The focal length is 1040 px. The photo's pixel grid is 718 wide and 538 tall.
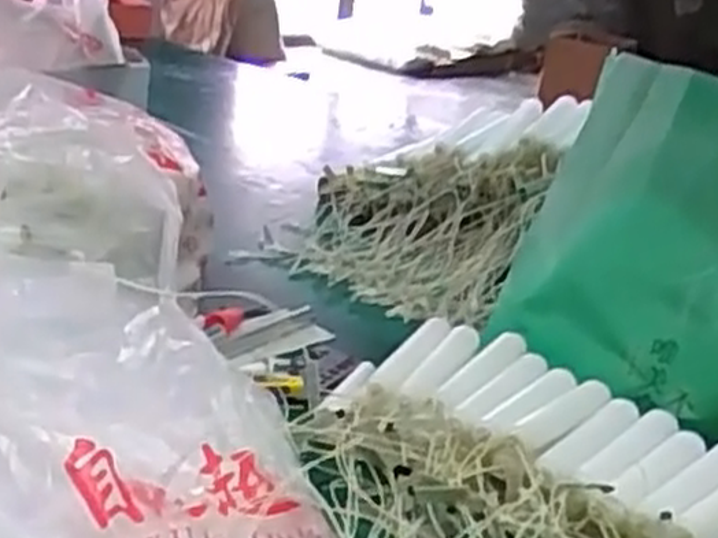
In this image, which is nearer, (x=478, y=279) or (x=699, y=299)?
(x=699, y=299)

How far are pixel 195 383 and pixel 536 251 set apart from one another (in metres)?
0.275

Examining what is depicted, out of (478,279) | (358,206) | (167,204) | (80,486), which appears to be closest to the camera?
(80,486)

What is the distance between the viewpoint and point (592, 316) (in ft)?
2.078

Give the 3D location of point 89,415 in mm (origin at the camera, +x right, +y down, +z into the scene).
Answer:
(-136, 74, 517)

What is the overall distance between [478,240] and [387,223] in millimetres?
108

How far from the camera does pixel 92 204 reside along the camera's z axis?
69.7cm

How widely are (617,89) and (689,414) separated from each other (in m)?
0.205

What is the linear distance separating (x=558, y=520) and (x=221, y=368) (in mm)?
184

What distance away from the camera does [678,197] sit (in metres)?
0.589

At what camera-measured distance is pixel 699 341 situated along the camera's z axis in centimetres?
60.5

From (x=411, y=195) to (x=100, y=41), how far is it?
40.0 cm

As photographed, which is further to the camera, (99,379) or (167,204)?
(167,204)

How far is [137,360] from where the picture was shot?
0.502m

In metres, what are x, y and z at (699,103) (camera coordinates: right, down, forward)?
(0.183, -0.090, 0.579)

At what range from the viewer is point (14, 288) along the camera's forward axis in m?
0.572

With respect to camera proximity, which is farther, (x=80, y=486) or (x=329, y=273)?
(x=329, y=273)

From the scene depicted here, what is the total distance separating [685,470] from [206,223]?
411mm

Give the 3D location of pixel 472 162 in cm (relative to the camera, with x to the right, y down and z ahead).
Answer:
(10.0, -9.6, 94.0)

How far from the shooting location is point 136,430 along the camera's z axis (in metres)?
0.519

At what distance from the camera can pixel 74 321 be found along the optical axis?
576mm

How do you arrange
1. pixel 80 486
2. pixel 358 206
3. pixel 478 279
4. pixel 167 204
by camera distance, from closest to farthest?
pixel 80 486
pixel 167 204
pixel 478 279
pixel 358 206

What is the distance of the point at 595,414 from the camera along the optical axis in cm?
58.7
